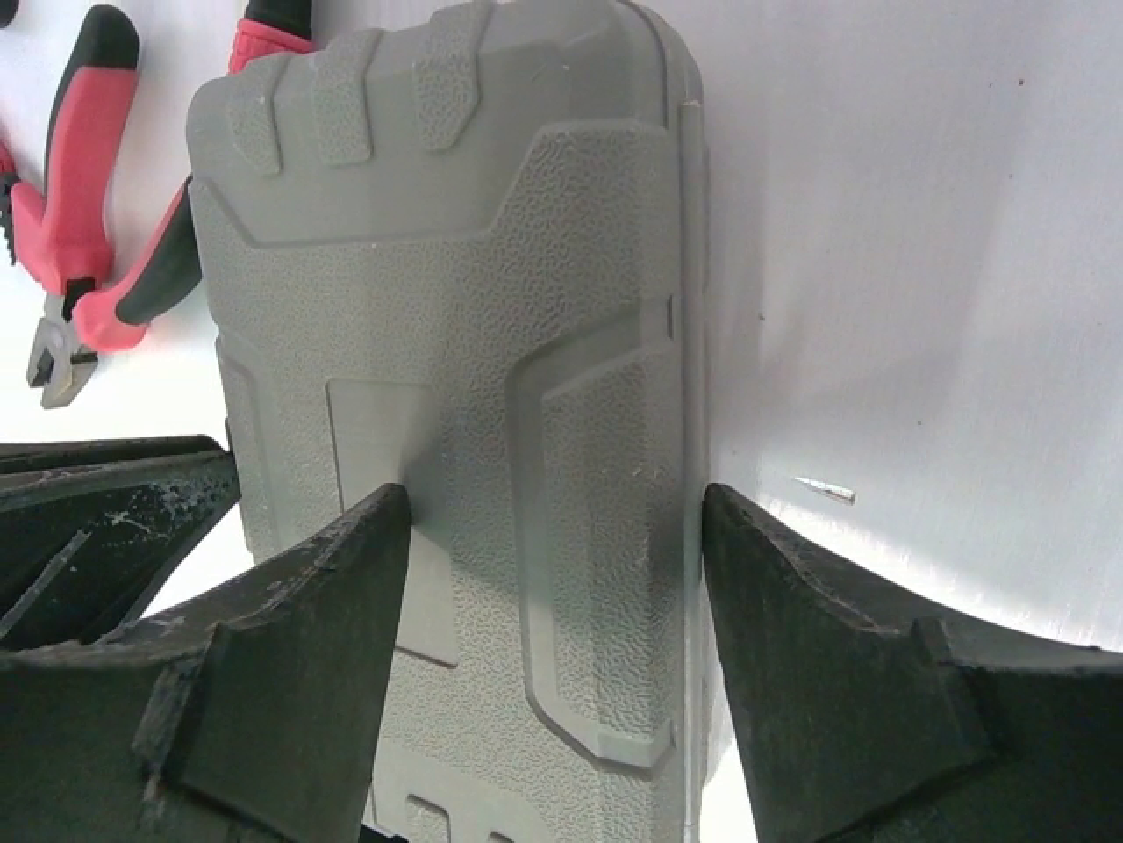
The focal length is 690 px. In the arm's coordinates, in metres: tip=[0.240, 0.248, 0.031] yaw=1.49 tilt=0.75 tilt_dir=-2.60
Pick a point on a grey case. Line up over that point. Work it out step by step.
Grey case: pixel (450, 211)
Where the gripper would land: (558, 498)
Gap right in the image ~ -0.015 m
Gap up in the image ~ 0.060 m
Image right, in the arm's axes = (cos(yaw), sin(yaw)) = (cos(1.49), sin(1.49)) = (0.081, 0.997)
Image up, in the arm's axes = (-sin(yaw), cos(yaw)) = (-0.997, 0.081)
Move = gap right * image right + gap up * image up = -0.015 * (0.081, 0.997) + 0.060 * (-0.997, 0.081) = (-0.061, -0.010) m
Goal = tip + move = (0.240, 0.248) + (-0.061, -0.010) = (0.179, 0.238) m
Distance to move = sqrt((-0.061)**2 + (-0.010)**2) = 0.062 m
Already lined up (within 0.02 m)? 0.062 >= 0.02, so no
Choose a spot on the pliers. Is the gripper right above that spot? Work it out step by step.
Pliers: pixel (57, 236)
Where the gripper would land: (558, 498)
Gap right in the image ~ -0.218 m
Gap up in the image ~ 0.052 m
Image right, in the arm's axes = (cos(yaw), sin(yaw)) = (cos(1.49), sin(1.49)) = (0.081, 0.997)
Image up, in the arm's axes = (-sin(yaw), cos(yaw)) = (-0.997, 0.081)
Move = gap right * image right + gap up * image up = -0.218 * (0.081, 0.997) + 0.052 * (-0.997, 0.081) = (-0.070, -0.213) m
Goal = tip + move = (0.240, 0.248) + (-0.070, -0.213) = (0.170, 0.035) m
Distance to move = sqrt((-0.070)**2 + (-0.213)**2) = 0.224 m
Lined up (within 0.02 m)? 0.224 >= 0.02, so no
